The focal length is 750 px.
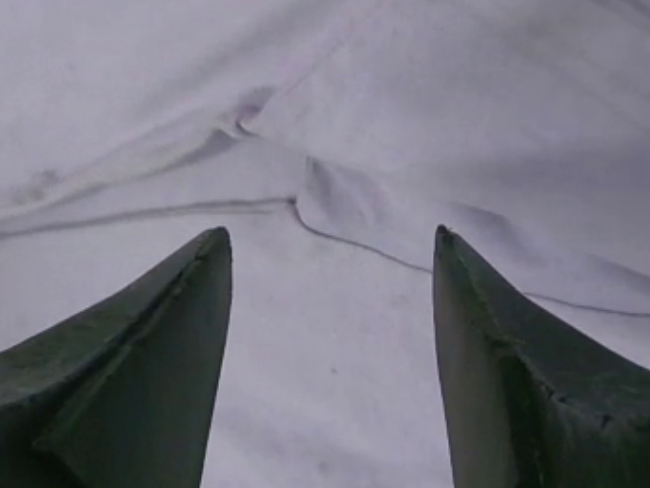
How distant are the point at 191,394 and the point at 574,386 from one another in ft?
0.21

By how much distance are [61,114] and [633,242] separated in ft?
0.68

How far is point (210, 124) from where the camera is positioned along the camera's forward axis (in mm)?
255

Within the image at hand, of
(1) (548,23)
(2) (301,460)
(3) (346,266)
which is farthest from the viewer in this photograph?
(2) (301,460)

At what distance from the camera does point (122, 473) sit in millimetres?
88

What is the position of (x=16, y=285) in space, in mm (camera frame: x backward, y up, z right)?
(-331, -17, -133)

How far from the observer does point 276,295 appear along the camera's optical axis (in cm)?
26.9

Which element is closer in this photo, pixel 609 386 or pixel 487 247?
pixel 609 386

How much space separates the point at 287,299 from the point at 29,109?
0.13 meters

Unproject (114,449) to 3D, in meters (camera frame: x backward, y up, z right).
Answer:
(-0.085, -0.022, -0.023)

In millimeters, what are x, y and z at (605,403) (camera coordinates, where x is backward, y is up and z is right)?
(-69, -15, 26)

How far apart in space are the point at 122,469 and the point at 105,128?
0.21m

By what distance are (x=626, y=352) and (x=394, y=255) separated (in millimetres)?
75

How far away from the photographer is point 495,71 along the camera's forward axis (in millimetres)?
205

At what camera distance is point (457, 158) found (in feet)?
0.72

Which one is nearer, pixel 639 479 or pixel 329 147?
pixel 639 479

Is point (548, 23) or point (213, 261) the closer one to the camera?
point (213, 261)

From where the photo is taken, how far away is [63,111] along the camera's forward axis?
0.928 feet

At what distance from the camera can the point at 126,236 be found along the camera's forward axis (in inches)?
11.45

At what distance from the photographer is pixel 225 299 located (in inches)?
5.83

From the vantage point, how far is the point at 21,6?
27.4 cm

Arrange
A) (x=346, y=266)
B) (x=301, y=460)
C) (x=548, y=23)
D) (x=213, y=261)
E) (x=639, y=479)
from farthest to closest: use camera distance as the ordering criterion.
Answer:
(x=301, y=460) → (x=346, y=266) → (x=548, y=23) → (x=213, y=261) → (x=639, y=479)

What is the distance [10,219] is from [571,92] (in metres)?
0.23
